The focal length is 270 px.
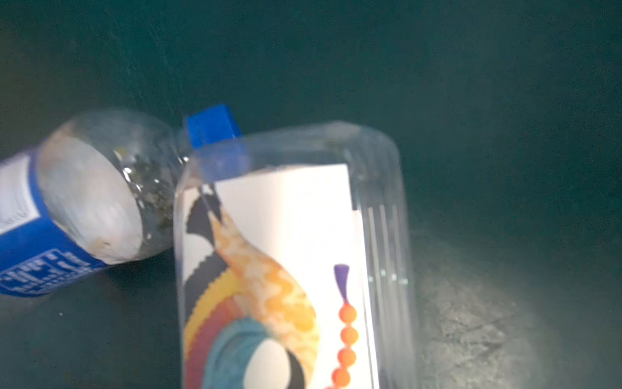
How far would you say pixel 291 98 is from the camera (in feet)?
0.498

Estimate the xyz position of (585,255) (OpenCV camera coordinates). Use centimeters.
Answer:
(11.5, 2.4, 12.2)

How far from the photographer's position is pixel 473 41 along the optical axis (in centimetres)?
15.4

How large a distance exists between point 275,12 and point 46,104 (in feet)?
0.486

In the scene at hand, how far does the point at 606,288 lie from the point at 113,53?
10.78 inches

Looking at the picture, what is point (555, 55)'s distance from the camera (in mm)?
148

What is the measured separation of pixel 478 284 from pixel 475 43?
0.111m

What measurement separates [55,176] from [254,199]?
0.073m

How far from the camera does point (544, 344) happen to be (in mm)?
113

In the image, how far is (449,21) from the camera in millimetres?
158

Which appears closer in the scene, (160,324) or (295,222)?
(295,222)

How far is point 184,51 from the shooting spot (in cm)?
16.6

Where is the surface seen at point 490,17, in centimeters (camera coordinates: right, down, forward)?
(8.9, -8.2, 15.7)

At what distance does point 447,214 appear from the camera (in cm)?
13.0

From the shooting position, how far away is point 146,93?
0.524ft

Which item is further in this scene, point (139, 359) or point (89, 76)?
point (89, 76)

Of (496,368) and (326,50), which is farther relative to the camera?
(326,50)

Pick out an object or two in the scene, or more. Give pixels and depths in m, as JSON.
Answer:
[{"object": "white bird-print label", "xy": [287, 300], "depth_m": 0.058}]
